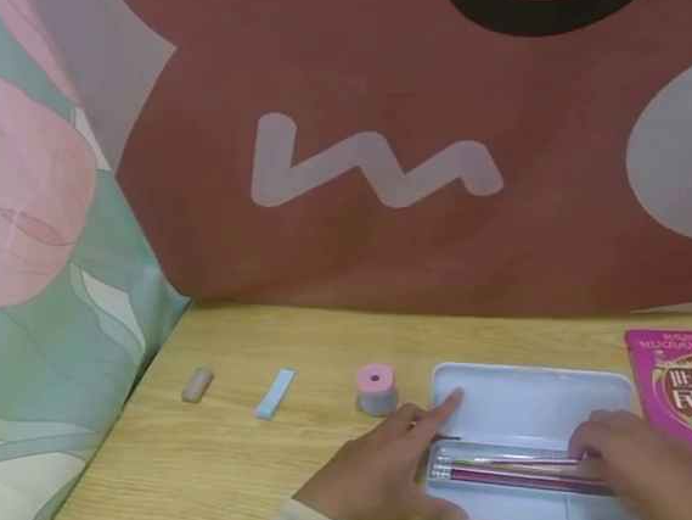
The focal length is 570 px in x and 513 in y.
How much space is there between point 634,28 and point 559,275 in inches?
13.12

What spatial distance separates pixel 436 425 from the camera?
573mm

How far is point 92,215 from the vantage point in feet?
2.265

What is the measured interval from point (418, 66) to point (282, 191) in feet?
0.749

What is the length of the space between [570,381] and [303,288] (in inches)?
14.56

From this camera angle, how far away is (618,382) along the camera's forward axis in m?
0.567

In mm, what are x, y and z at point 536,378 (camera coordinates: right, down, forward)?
(199, 137, 593)

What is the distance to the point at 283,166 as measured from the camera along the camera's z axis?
2.145 ft

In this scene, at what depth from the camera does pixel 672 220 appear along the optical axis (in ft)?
2.011

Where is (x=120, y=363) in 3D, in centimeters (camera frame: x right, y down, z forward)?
(-27.3, 13.9, 73.1)

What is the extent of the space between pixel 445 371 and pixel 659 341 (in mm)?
282

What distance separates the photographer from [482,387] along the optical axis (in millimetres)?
607

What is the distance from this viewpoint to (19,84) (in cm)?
55.9

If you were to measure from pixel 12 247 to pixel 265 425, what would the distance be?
342 mm

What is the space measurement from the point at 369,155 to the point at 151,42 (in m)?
0.250

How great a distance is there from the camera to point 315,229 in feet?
2.344

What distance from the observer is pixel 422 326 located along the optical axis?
0.776 metres

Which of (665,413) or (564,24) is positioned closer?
(564,24)

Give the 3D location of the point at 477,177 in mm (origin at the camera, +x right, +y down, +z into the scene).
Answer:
(147, -102, 626)
